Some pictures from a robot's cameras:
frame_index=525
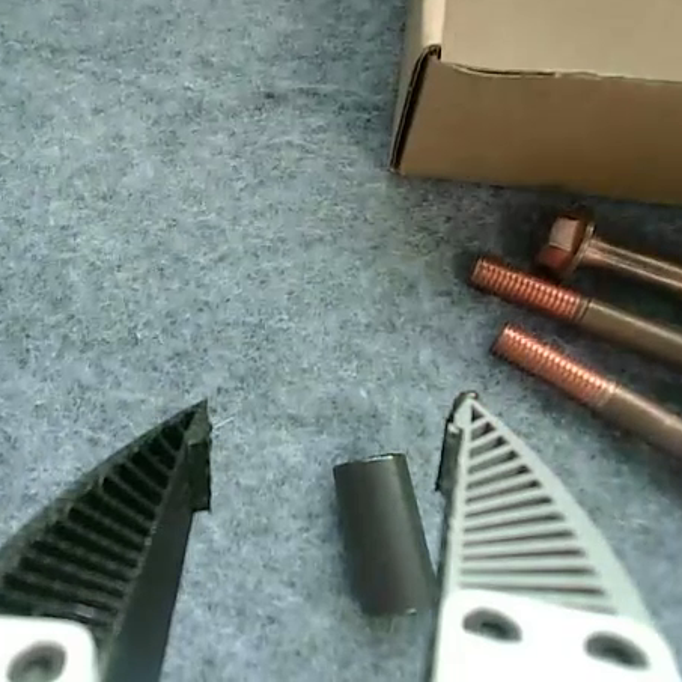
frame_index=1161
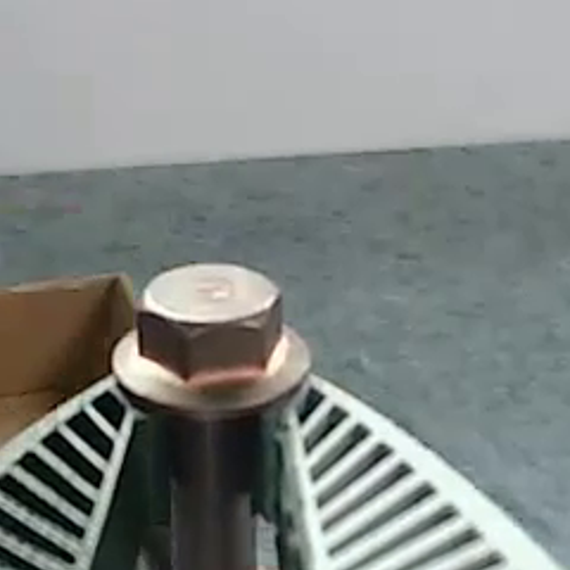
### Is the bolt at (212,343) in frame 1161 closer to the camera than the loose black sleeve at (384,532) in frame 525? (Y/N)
Y

